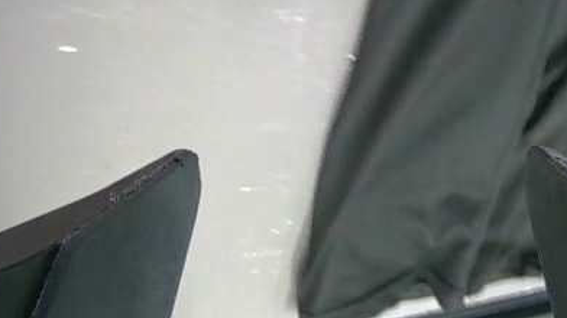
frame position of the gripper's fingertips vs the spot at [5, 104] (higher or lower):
lower
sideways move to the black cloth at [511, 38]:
right 85 millimeters
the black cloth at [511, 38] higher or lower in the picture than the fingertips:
higher
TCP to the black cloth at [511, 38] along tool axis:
145 millimeters
